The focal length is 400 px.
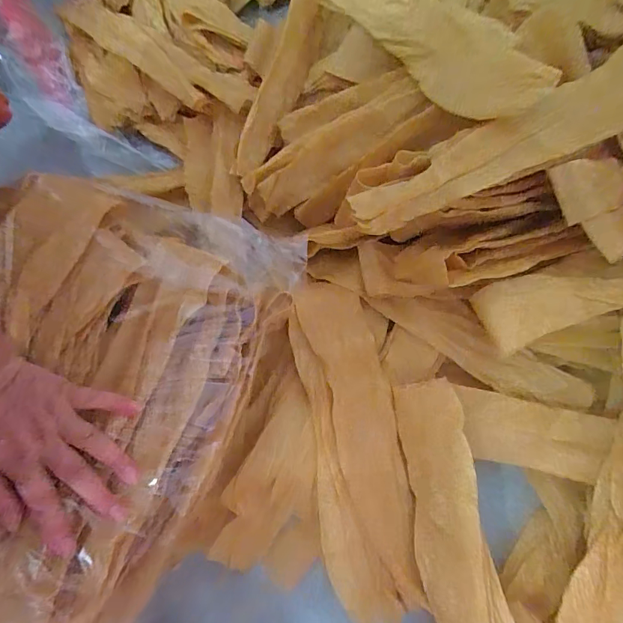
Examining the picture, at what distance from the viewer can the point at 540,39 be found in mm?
458

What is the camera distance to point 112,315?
382mm

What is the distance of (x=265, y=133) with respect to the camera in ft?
1.850

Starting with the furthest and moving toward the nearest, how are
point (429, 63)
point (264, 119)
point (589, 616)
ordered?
point (264, 119) → point (429, 63) → point (589, 616)

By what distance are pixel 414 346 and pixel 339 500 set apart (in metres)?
0.202

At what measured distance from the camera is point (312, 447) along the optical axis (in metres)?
0.438

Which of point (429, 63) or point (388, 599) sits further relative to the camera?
point (429, 63)

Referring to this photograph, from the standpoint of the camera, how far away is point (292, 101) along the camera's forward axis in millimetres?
574

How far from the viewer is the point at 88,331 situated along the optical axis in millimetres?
379

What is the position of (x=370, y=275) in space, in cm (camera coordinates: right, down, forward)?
(7.3, -4.2, 48.1)

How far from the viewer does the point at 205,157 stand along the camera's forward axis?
0.587 meters

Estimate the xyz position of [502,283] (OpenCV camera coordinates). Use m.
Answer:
(0.219, -0.031, 0.443)

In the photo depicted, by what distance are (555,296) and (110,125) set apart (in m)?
0.663

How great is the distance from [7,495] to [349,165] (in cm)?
46.8

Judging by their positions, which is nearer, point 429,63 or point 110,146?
point 429,63

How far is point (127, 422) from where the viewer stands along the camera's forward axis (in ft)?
1.137

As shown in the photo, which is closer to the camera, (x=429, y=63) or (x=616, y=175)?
(x=616, y=175)

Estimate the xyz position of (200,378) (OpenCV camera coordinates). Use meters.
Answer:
(-0.100, 0.062, 0.367)

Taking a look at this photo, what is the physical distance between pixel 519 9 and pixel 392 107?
15.4 cm

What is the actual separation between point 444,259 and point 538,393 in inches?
7.73

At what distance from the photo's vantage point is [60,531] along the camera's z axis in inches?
12.61

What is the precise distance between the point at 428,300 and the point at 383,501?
23.9cm

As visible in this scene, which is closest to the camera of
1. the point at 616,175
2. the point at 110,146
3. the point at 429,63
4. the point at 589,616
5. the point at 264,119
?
the point at 589,616
